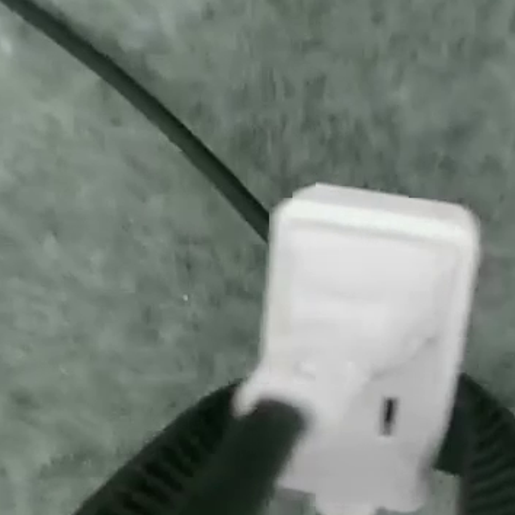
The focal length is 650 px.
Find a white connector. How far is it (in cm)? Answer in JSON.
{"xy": [373, 269], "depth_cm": 10.8}
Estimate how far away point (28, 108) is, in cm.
13.4
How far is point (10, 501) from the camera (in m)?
0.149
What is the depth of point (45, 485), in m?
0.149
